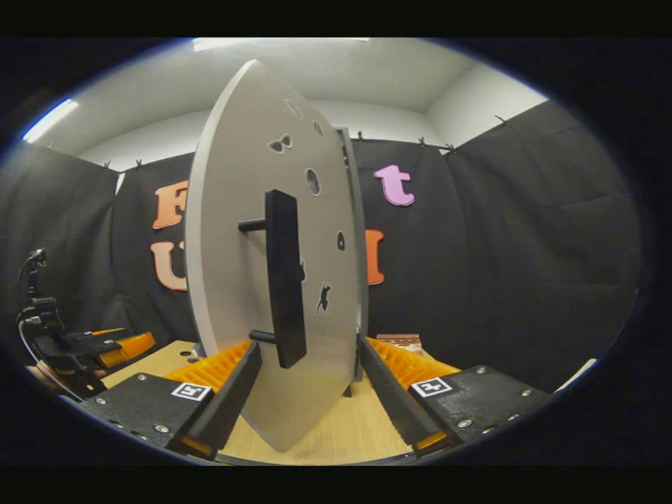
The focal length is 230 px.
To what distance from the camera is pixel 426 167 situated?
1.033 metres

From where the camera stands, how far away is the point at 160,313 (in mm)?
779

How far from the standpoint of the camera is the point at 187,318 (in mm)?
818

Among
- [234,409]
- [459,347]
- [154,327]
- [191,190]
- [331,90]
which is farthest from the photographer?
[331,90]

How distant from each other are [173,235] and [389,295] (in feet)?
3.341

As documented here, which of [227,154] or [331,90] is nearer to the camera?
[227,154]

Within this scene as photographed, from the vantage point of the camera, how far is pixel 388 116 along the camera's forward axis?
1690 millimetres

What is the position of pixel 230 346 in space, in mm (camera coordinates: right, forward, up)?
(-68, 123, -72)

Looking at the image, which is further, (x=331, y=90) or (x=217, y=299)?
(x=331, y=90)

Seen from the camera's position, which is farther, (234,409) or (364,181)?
(364,181)

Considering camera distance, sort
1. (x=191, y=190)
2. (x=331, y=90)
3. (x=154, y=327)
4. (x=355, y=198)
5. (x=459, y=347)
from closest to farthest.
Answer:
1. (x=191, y=190)
2. (x=355, y=198)
3. (x=154, y=327)
4. (x=459, y=347)
5. (x=331, y=90)

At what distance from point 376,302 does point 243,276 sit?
87.8cm

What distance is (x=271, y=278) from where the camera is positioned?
0.431ft

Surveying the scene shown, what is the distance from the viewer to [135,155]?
113.1cm

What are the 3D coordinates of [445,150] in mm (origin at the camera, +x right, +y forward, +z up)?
(691, 1114, 692)

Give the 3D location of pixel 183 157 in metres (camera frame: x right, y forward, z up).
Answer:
(-0.743, 0.826, 0.557)

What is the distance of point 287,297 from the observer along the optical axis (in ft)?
0.465

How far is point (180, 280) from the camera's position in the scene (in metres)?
0.797

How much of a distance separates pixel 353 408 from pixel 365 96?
7.942ft

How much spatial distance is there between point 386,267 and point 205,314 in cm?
90.8

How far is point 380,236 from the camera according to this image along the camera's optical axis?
0.977 m

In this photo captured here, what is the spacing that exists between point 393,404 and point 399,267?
0.926 meters

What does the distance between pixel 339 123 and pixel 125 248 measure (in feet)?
6.047
